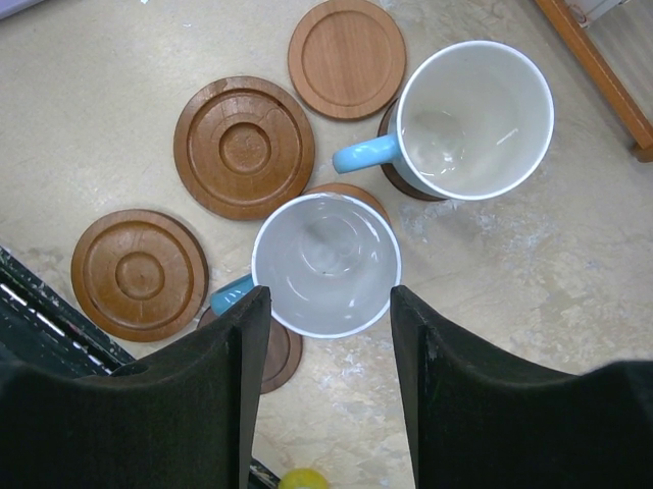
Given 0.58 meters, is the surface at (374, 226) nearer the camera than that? Yes.
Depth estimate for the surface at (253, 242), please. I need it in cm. 32.8 centimeters.
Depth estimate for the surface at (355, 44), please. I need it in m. 0.302 meters.
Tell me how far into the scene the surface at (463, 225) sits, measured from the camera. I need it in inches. 12.8 inches.
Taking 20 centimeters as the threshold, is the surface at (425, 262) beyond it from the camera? Yes.
